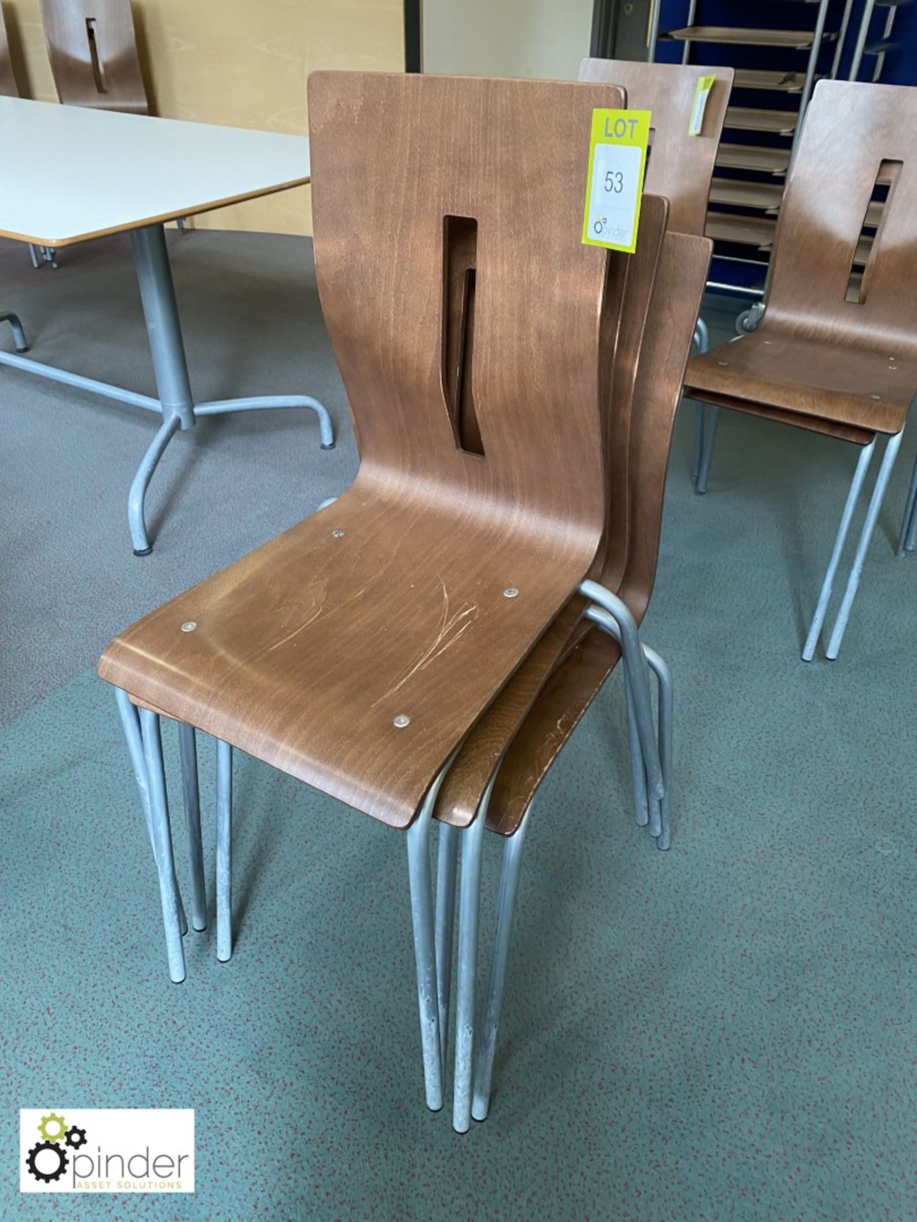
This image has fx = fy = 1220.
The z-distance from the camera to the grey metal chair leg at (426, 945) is 1.040 m.
